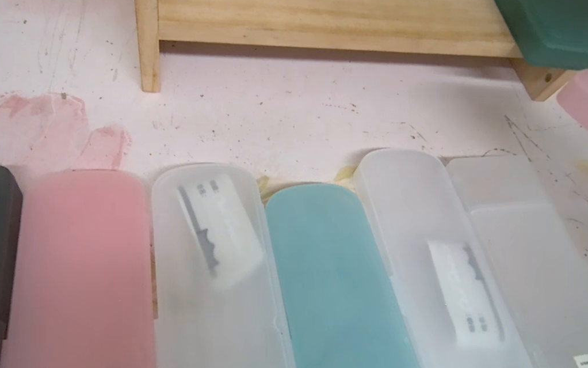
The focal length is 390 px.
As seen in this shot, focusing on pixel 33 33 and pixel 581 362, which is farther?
pixel 33 33

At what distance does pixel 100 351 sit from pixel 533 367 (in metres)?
0.27

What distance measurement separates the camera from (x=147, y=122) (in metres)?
0.30

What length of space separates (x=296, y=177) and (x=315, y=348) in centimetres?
12.5

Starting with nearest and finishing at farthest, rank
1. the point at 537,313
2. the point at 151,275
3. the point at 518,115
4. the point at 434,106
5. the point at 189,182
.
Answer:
1. the point at 151,275
2. the point at 189,182
3. the point at 537,313
4. the point at 434,106
5. the point at 518,115

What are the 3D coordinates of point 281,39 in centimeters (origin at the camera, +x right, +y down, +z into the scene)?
(-1.1, -10.1, 29.5)

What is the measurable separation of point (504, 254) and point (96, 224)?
11.56 inches

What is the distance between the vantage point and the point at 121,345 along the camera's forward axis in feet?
0.65

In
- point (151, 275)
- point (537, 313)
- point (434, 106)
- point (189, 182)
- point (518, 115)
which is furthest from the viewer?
point (518, 115)

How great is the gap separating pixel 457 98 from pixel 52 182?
0.37m

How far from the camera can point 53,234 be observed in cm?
21.6

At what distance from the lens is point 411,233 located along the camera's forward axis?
29.5 centimetres

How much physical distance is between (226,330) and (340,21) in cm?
22.8

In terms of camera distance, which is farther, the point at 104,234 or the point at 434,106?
the point at 434,106

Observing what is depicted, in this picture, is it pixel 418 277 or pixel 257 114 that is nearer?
pixel 418 277

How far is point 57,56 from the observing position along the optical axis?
0.30 meters

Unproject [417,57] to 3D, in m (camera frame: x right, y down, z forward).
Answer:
(0.123, -0.120, 0.423)

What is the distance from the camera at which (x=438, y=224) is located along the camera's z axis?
30.6 centimetres

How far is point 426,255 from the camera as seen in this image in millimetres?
289

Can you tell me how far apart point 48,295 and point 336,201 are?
0.643ft

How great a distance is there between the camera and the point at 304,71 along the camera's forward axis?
369mm

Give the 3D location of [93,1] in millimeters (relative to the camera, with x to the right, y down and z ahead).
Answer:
(-186, -158, 343)

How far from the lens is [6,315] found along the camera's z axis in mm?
187
